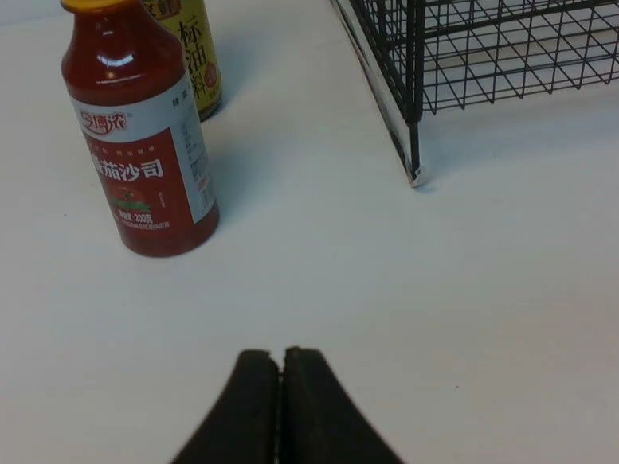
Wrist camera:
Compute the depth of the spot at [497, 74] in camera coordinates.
433 millimetres
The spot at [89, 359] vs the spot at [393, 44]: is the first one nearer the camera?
Yes
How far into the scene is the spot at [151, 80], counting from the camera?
292 millimetres
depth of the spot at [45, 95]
503 millimetres
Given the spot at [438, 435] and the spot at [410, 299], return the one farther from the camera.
The spot at [410, 299]
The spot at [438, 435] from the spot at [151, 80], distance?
182 millimetres
